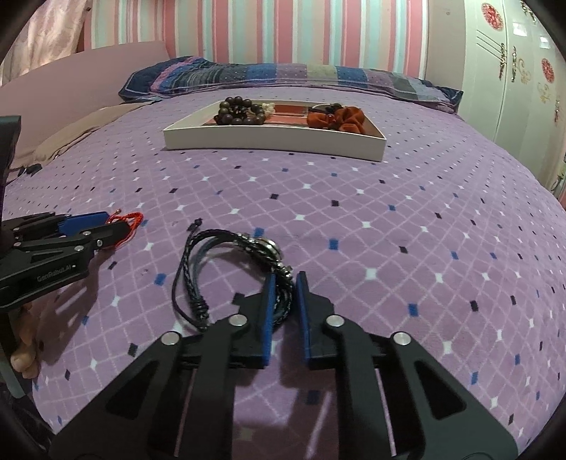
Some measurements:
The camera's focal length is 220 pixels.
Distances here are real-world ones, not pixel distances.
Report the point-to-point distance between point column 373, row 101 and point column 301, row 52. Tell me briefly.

1072 mm or so.

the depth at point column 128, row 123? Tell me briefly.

The depth is 567 mm.

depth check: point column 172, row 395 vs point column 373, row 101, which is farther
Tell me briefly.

Point column 373, row 101 is more distant.

